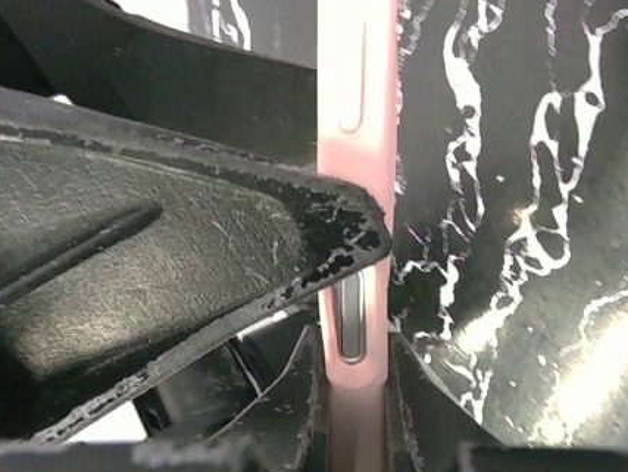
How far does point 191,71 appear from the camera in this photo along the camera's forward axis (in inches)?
6.34

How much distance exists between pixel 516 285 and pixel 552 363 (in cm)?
3.9

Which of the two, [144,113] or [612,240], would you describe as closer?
[144,113]

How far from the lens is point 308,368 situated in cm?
11.1

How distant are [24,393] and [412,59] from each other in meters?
0.220

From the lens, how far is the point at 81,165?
8.7cm

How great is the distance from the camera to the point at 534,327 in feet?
0.826

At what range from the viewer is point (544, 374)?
0.836 ft

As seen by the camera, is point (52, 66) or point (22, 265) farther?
point (52, 66)

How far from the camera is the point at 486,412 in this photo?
30.7cm

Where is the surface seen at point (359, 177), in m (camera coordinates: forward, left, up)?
(0.092, -0.007, 0.009)

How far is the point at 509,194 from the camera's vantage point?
240 millimetres

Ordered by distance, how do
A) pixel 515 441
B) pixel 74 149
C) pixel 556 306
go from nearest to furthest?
pixel 74 149 → pixel 556 306 → pixel 515 441

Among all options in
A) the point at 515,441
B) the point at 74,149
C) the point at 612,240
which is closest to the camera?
the point at 74,149

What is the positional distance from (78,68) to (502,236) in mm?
178

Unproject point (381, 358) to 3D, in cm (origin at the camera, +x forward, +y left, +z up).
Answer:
(10.1, -1.2, -2.2)

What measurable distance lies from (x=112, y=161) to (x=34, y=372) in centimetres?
4.3

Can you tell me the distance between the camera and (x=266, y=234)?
0.090 metres

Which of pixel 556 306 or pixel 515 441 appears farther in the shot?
pixel 515 441

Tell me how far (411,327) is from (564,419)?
11.5 cm

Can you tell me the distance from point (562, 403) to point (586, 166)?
0.374 feet

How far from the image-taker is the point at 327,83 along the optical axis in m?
0.089

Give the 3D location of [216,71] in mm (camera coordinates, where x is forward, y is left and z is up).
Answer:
(160, 26, 44)
